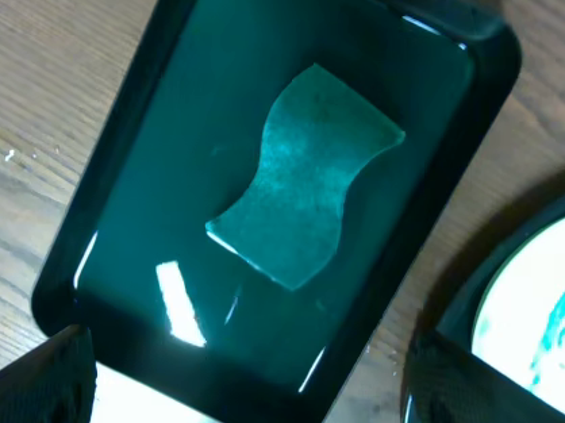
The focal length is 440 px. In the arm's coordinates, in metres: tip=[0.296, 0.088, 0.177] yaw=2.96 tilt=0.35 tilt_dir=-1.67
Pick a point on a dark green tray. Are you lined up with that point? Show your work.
Dark green tray: pixel (210, 75)
Going straight down, the gripper lands at: (257, 224)
Gap right in the image ≈ -0.032 m
Gap up in the image ≈ 0.089 m
Image right, in the arm's axes = (cos(yaw), sin(yaw)) = (cos(2.96), sin(2.96)) = (-0.984, 0.181)
Image up, in the arm's axes = (-sin(yaw), cos(yaw)) = (-0.181, -0.984)
Move = gap right · image right + gap up · image up = -0.032 · (-0.984, 0.181) + 0.089 · (-0.181, -0.984) = (0.015, -0.093) m
Goal = tip + move = (0.296, 0.088) + (0.015, -0.093) = (0.311, -0.005) m
Distance to move = √(0.015² + (-0.093)²) = 0.094 m
Lined up (within 0.02 m)? 0.094 ≥ 0.02, so no
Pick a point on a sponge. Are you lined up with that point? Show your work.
Sponge: pixel (310, 175)
Going straight down, the gripper lands at: (257, 224)
Gap right in the image ≈ 0.029 m
Gap up in the image ≈ 0.029 m
Image right, in the arm's axes = (cos(yaw), sin(yaw)) = (cos(2.96), sin(2.96)) = (-0.984, 0.181)
Image up, in the arm's axes = (-sin(yaw), cos(yaw)) = (-0.181, -0.984)
Move = gap right · image right + gap up · image up = 0.029 · (-0.984, 0.181) + 0.029 · (-0.181, -0.984) = (-0.034, -0.023) m
Goal = tip + move = (0.296, 0.088) + (-0.034, -0.023) = (0.262, 0.065) m
Distance to move = √((-0.034)² + (-0.023)²) = 0.041 m
Lined up (within 0.02 m)? 0.041 ≥ 0.02, so no
